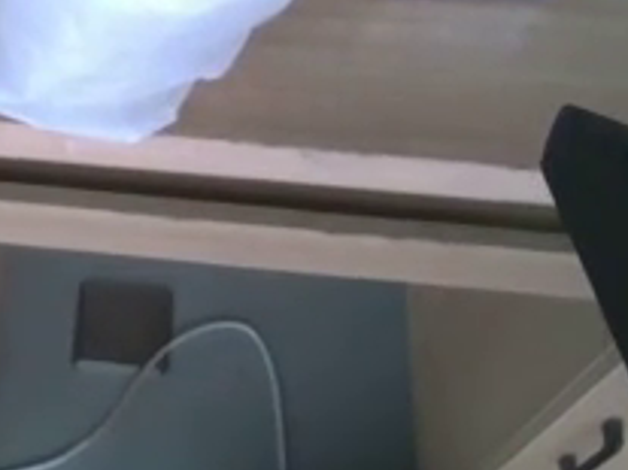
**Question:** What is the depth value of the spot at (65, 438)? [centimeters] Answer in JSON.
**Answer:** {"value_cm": 109.9}

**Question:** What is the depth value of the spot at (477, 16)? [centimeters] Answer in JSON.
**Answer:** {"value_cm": 56.3}

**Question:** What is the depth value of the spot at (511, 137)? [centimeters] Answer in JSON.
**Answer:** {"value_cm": 52.2}

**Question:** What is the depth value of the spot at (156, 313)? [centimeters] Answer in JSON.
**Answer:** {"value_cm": 119.8}

